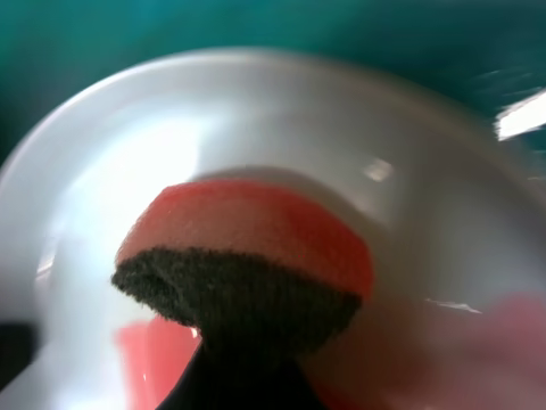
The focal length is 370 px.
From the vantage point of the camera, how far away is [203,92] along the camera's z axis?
3.76 inches

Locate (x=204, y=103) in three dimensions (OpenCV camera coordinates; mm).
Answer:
(-18, -27, 97)

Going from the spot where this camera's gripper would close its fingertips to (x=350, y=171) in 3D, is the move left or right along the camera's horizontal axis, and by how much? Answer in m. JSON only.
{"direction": "right", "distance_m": 0.027}

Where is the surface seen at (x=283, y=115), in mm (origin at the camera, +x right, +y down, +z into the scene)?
(3, -22, 93)

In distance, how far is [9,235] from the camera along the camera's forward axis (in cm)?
11.8

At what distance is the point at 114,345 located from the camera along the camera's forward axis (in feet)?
0.403

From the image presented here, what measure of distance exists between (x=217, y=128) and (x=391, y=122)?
44mm

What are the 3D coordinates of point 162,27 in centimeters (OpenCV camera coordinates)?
(-3.2, -5.1, 10.3)

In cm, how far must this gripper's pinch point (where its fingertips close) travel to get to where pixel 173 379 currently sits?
4.1

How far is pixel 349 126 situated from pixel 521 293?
2.17 inches

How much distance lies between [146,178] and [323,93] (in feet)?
0.188

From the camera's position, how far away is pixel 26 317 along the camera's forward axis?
0.412 feet

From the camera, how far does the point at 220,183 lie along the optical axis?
100mm

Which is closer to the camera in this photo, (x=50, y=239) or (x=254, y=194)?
(x=254, y=194)

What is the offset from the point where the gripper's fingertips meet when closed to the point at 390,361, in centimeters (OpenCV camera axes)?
(3.9, 0.6, 0.5)

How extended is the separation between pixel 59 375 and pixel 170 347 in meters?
0.048

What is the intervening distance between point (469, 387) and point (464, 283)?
0.027m

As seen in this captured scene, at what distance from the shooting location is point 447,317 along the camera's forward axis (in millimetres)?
95

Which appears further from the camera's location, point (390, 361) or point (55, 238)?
point (55, 238)

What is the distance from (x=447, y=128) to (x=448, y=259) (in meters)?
0.031

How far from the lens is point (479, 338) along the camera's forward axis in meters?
0.093

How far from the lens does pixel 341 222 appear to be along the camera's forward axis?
97 millimetres

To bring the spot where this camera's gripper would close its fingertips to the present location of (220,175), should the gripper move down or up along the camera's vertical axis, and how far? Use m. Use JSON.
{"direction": "up", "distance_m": 0.043}

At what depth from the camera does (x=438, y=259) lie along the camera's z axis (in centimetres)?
9.4

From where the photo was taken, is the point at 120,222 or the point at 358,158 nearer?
the point at 358,158
